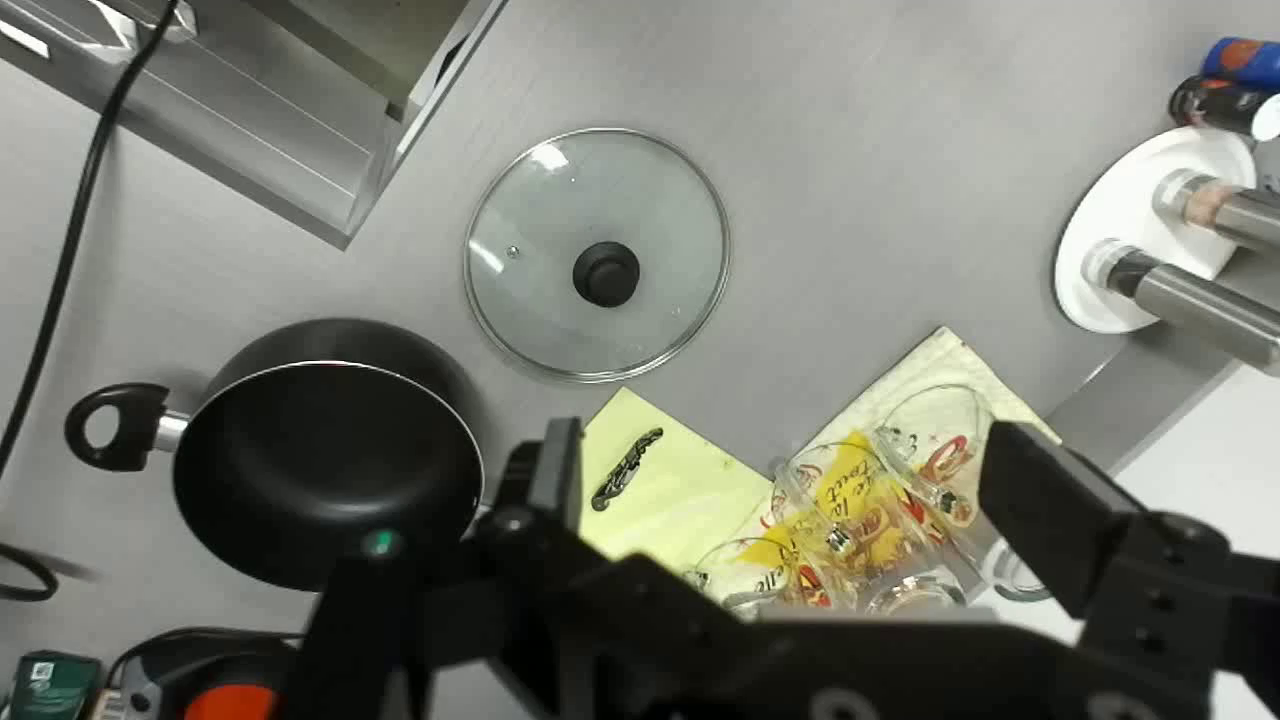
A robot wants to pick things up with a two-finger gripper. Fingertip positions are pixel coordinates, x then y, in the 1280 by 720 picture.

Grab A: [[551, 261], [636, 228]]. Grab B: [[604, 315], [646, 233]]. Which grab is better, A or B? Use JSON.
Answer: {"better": "B", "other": "slips"}

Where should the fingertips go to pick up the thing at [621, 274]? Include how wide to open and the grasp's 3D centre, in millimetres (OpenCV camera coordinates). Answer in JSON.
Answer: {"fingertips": [[563, 286], [645, 251]], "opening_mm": 79, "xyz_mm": [-34, -84, 650]}

